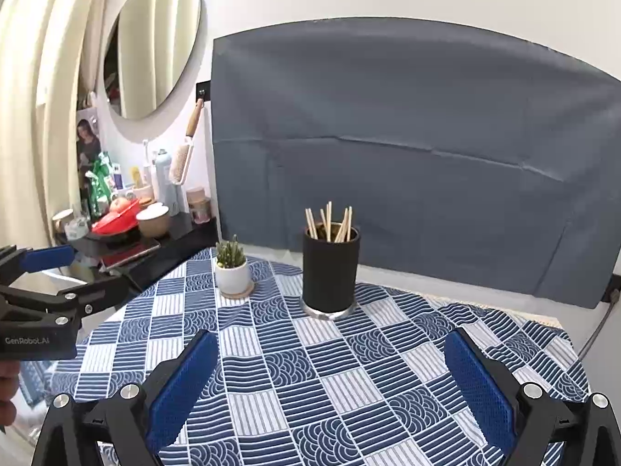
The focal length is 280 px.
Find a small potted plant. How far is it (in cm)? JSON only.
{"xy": [232, 269], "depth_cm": 54.7}
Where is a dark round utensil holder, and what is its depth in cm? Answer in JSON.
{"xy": [329, 265], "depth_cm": 49.0}
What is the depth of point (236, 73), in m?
0.60
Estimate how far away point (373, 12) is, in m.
0.44
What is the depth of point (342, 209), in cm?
66.2
